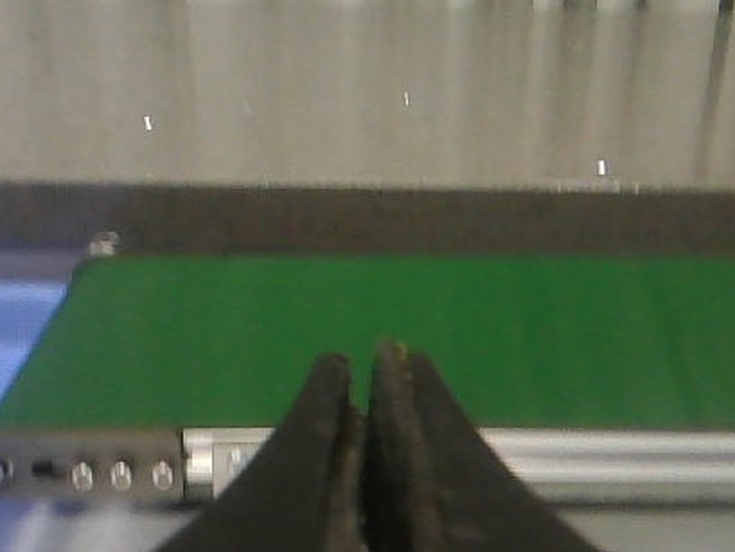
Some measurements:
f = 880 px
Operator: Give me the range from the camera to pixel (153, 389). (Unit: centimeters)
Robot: 36.0 centimeters
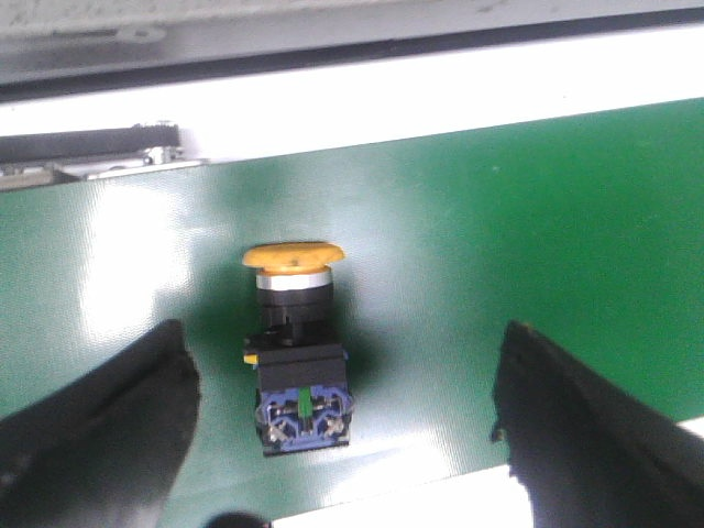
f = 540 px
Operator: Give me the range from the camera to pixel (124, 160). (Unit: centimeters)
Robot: 22.3 centimeters
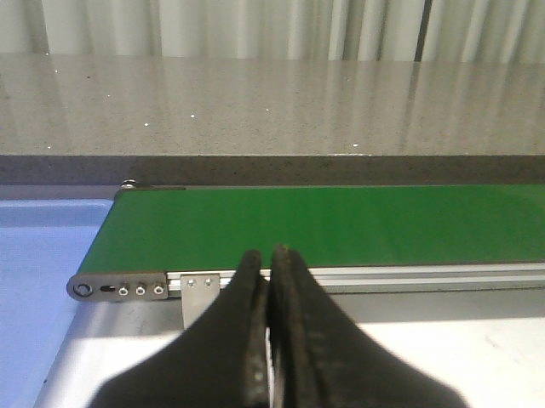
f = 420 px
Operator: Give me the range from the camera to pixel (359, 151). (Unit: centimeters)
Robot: 54.3 centimeters
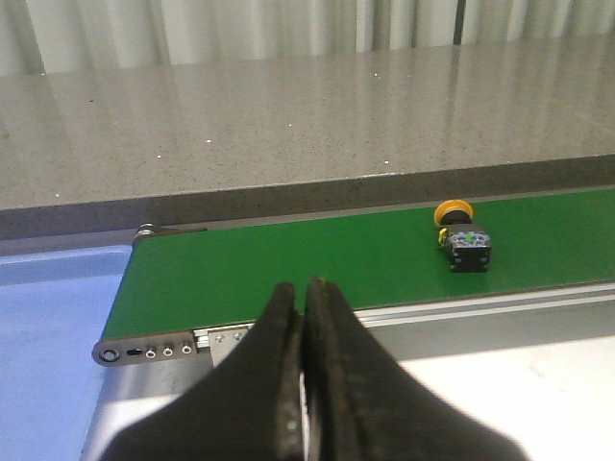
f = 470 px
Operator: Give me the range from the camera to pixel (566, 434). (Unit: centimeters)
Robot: 36.7 centimeters
